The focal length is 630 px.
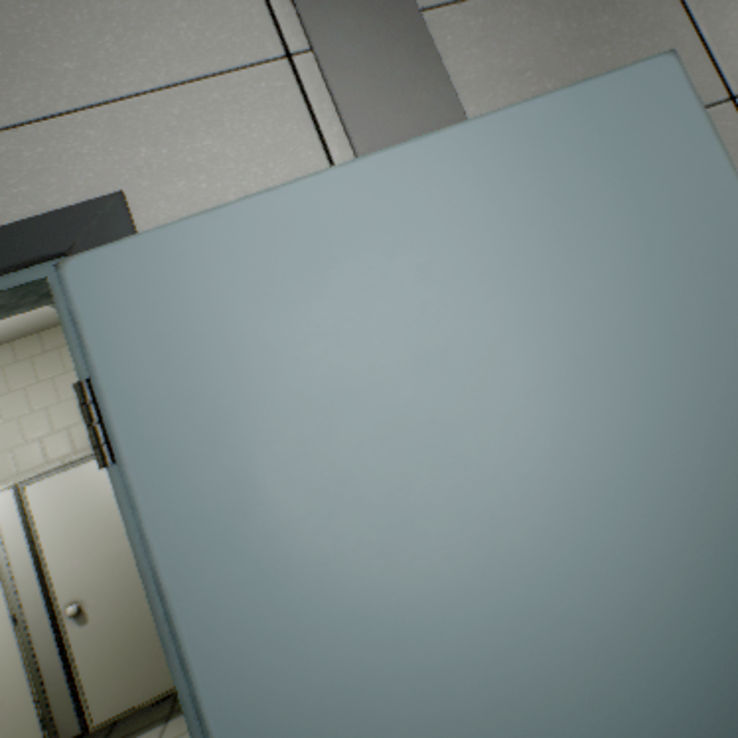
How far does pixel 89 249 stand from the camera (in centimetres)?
136

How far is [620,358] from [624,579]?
0.43 metres

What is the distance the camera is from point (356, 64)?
1459mm

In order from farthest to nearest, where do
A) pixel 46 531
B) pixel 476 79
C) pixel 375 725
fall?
pixel 46 531
pixel 476 79
pixel 375 725

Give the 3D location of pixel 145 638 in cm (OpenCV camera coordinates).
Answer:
(-158, 187, 494)

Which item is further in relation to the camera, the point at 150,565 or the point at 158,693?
the point at 158,693

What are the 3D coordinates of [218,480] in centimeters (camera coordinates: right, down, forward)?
(-28, 20, 127)

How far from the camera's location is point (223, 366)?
128 centimetres

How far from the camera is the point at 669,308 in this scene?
1318 millimetres

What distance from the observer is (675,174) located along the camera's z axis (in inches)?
52.6

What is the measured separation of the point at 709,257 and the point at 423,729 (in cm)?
110

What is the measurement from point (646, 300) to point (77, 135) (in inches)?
51.7

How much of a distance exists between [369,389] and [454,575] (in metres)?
0.39

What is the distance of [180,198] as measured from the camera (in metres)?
1.41

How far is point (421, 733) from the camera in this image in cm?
126

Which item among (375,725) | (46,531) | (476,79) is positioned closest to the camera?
(375,725)

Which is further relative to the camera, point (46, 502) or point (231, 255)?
point (46, 502)

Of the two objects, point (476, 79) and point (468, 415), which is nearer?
point (468, 415)

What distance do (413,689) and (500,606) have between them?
0.22 meters

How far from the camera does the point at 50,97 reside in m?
1.40

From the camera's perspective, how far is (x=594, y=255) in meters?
1.32

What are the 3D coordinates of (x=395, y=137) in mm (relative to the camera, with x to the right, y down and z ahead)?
(66, -564, 1455)

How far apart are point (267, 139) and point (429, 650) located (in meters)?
1.14
